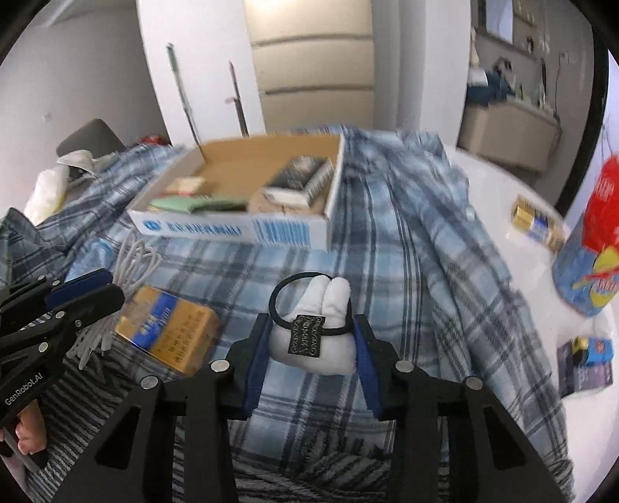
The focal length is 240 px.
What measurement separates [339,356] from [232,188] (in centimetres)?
27.1

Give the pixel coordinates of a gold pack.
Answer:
(537, 223)

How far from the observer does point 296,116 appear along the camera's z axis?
101.1 centimetres

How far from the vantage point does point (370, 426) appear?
11.7 centimetres

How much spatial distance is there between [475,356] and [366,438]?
0.086 meters

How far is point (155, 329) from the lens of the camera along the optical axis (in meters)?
0.153

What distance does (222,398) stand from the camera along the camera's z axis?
0.208 ft

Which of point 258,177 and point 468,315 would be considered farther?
point 258,177

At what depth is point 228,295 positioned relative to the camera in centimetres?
19.4

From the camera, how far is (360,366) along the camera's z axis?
91mm

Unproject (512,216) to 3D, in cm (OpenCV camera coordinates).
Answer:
(27.0, -4.9, 23.8)

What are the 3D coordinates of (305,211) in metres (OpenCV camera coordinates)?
(-0.003, -0.038, 0.231)

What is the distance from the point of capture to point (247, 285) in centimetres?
20.0

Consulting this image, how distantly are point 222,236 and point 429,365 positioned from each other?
212 mm

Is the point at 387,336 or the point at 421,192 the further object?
the point at 421,192

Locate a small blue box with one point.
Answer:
(598, 350)

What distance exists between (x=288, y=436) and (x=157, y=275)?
0.639 ft

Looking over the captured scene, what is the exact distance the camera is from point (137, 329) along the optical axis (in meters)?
0.151

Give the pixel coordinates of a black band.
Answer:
[314,330]

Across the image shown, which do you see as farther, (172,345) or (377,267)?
(377,267)
